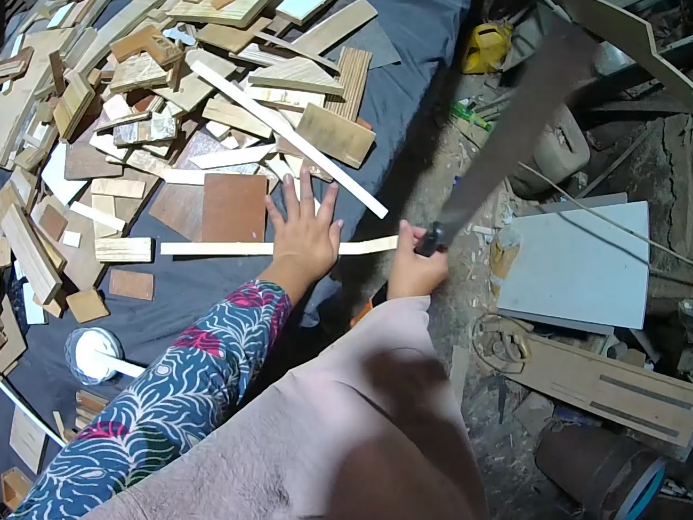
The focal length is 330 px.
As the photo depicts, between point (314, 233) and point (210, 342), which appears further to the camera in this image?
point (314, 233)

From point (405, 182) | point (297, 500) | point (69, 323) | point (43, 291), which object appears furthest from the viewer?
point (405, 182)

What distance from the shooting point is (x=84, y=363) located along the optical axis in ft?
1.24

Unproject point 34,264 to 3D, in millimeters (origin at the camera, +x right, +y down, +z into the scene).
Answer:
(-492, 10, 343)

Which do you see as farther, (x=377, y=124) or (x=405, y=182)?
(x=405, y=182)

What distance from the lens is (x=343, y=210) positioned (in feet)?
1.53

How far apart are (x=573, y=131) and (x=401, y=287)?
1112 mm

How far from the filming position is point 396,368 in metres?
0.37

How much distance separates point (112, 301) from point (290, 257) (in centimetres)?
30.7

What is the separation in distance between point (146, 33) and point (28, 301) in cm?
53.8

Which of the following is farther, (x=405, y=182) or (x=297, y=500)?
(x=405, y=182)

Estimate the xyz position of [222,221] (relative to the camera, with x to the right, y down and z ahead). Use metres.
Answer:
(-0.170, -0.054, 0.429)

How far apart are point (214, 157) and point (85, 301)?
1.028 feet

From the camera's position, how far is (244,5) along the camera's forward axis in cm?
39.8

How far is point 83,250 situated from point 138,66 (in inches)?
12.46

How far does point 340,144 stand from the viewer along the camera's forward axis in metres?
0.45

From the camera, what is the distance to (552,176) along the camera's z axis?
0.97m

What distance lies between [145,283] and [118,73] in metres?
0.35

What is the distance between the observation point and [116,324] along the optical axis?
0.42m

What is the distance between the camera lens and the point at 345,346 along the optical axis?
1.243 feet

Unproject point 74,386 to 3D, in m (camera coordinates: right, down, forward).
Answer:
(-0.472, 0.232, 0.397)

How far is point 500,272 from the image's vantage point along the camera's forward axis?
47.97 inches

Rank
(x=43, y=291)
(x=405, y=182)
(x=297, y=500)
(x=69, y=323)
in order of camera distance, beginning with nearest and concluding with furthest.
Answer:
(x=297, y=500) < (x=43, y=291) < (x=69, y=323) < (x=405, y=182)
